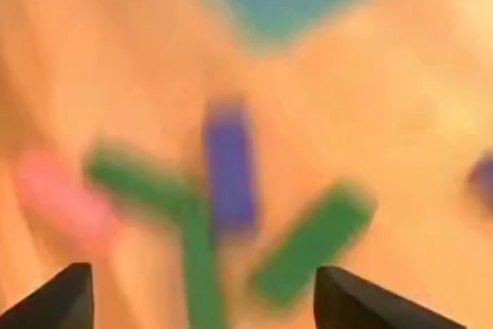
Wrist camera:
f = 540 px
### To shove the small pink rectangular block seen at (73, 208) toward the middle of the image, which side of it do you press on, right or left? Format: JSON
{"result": "left"}

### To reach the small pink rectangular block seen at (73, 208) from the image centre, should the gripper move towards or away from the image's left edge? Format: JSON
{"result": "towards"}

